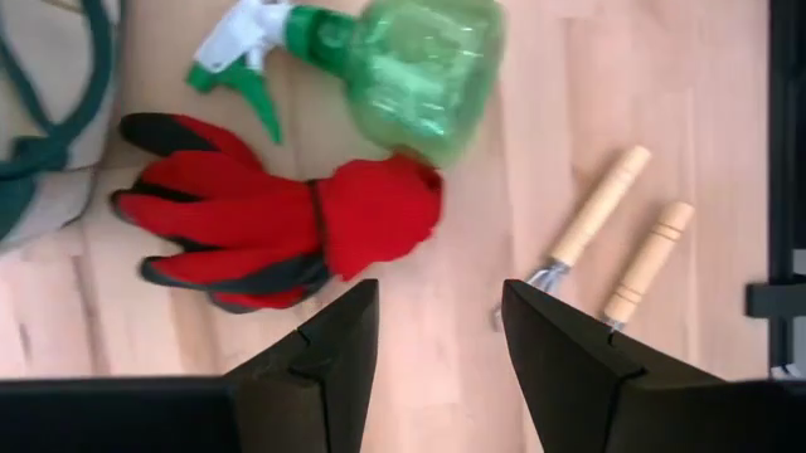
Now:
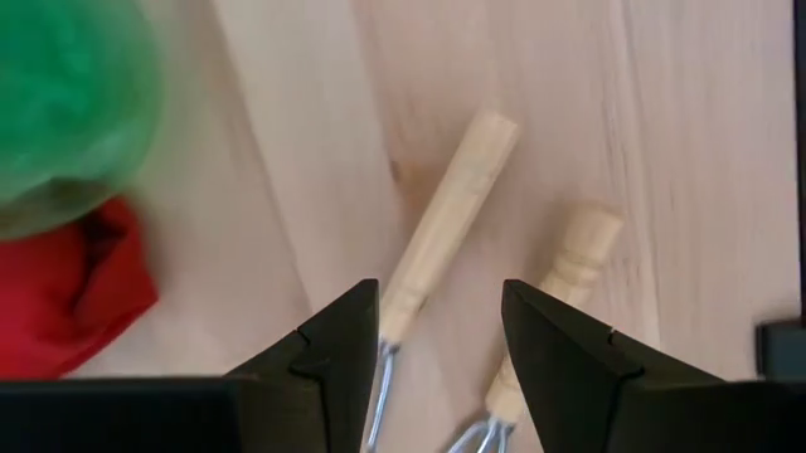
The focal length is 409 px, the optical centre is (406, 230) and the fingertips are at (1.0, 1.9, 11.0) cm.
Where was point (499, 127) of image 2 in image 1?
[642, 154]
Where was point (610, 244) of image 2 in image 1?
[687, 219]
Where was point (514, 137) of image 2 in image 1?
[648, 160]
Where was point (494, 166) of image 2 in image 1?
[637, 173]
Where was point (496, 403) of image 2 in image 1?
[614, 309]
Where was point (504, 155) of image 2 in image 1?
[642, 168]
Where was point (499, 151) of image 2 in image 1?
[640, 166]
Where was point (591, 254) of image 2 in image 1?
[675, 224]
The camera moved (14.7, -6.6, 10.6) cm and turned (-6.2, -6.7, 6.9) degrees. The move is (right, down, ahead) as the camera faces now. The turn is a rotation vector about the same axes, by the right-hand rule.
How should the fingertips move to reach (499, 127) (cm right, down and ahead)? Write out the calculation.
Same point in image 1: (642, 154)
Lens distortion: small
Without the rotation = (642, 154) rotated by (6.2, 6.7, -6.9) degrees = (704, 65)
Disparity in x = 704 − 499 = 205 px
Pixels from centre = 704 − 406 = 298 px
Depth = (focal length × move right − pixels from centre × move ahead) / disparity = (409 × 14.7 − 298 × 10.6) / 205 = (6012.3 − 3158.8) / 205 = 2853.5 / 205 = 13.9 cm
Right of the camera = (x − centre x) × depth / focal length = (499 − 406) × 13.9 / 409 = 3.2 cm
Down from the camera = (y − centre y) × depth / focal length = (127 − 230) × 13.9 / 409 = -3.5 cm
From the fingertips = (right, down, depth) − fingertips = (3.2, -3.5, 13.9) − (1.0, 1.9, 11.0) = (2.2, -5.4, 2.9) cm
Is that point where the fingertips would close? no
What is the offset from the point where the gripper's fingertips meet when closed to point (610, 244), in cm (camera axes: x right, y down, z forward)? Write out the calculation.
Same point in image 1: (687, 219)
Lens distortion: small
Without the rotation = (687, 219) rotated by (6.2, 6.7, -6.9) degrees = (762, 131)
Disparity in x = 762 − 610 = 152 px
Pixels from centre = 762 − 406 = 356 px
Depth = (focal length × move right − pixels from centre × move ahead) / disparity = (409 × 14.7 − 356 × 10.6) / 152 = (6012.3 − 3773.6) / 152 = 2238.7 / 152 = 14.7 cm
Right of the camera = (x − centre x) × depth / focal length = (610 − 406) × 14.7 / 409 = 7.3 cm
Down from the camera = (y − centre y) × depth / focal length = (244 − 230) × 14.7 / 409 = 0.5 cm
From the fingertips = (right, down, depth) − fingertips = (7.3, 0.5, 14.7) − (1.0, 1.9, 11.0) = (6.3, -1.4, 3.7) cm
Is that point where the fingertips would close? no
